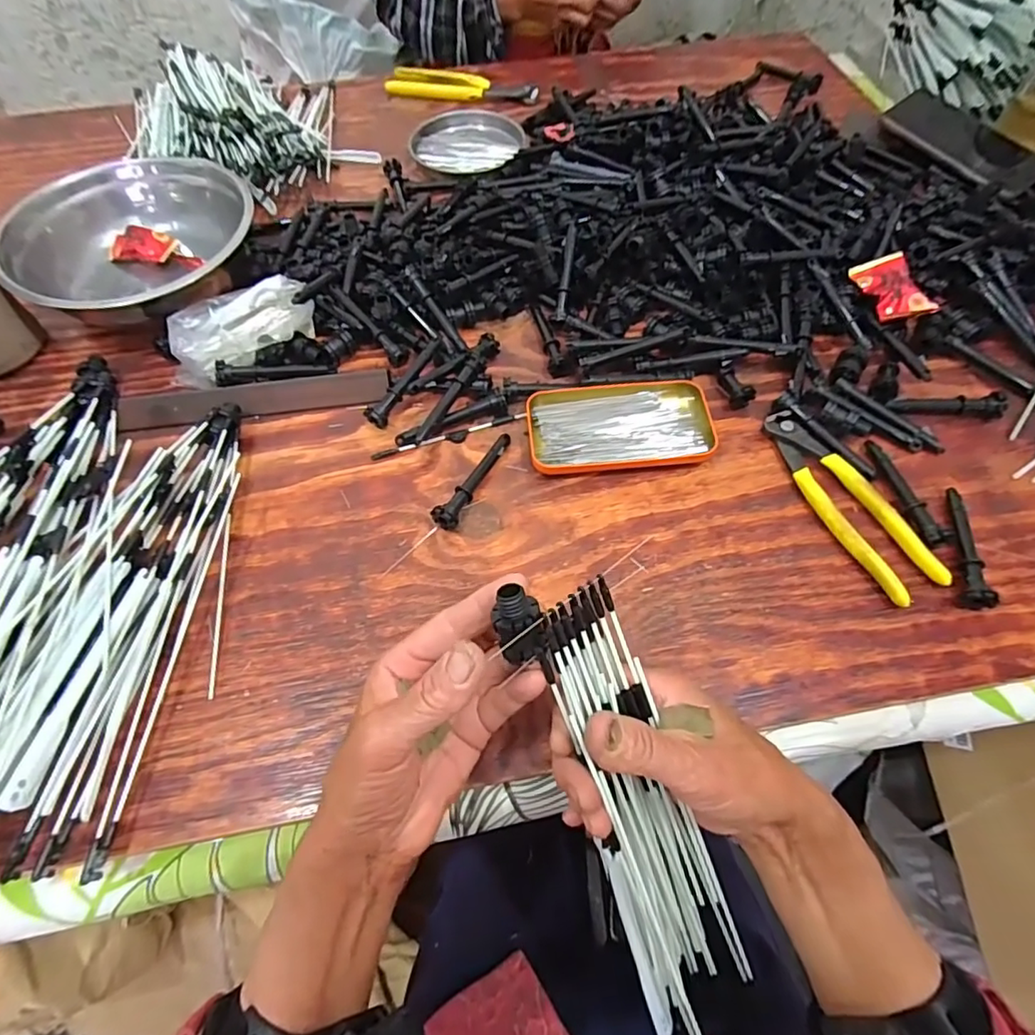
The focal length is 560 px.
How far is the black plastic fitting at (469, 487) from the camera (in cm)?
42.9
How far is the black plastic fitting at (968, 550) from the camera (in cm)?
39.4
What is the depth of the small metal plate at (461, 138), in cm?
67.2
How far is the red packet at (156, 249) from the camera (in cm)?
57.1
